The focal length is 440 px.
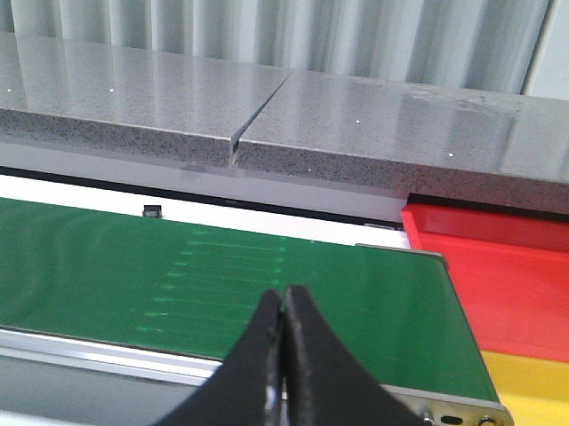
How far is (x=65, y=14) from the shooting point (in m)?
0.995

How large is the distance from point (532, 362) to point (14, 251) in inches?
15.33

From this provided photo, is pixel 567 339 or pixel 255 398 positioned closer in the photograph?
pixel 255 398

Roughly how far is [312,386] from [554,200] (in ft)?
1.728

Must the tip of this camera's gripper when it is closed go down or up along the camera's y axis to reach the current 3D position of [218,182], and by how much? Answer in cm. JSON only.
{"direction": "up", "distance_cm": 5.8}

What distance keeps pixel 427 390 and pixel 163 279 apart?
0.605 ft

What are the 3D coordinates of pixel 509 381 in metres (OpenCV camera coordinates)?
(0.170, 0.133, 0.330)

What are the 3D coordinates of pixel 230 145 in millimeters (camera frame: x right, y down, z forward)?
(-61, -68, 529)

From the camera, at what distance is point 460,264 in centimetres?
49.2

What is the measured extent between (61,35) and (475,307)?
1049 mm

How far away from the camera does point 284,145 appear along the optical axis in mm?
523

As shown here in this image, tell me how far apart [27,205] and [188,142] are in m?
0.198

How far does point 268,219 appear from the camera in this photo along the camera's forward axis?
55.3 centimetres

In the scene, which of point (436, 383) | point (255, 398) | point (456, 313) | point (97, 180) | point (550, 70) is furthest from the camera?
point (550, 70)

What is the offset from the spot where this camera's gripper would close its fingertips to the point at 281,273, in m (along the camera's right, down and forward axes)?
(-0.003, 0.022, 0.214)

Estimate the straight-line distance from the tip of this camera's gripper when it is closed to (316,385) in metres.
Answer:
0.046

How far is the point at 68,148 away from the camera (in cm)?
57.6

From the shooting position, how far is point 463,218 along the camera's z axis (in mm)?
533

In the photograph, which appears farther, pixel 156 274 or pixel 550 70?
pixel 550 70

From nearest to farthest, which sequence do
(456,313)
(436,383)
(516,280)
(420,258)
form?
(436,383)
(456,313)
(420,258)
(516,280)

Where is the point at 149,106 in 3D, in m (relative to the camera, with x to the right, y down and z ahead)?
(-0.183, -0.133, 0.611)

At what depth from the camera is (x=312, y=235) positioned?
0.525 m

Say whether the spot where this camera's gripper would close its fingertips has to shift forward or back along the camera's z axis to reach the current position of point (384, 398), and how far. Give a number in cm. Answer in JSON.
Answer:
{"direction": "back", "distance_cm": 5.0}

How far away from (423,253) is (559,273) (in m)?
0.224

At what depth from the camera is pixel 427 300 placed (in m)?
0.318

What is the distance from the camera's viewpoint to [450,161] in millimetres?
523

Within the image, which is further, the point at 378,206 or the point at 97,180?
the point at 97,180
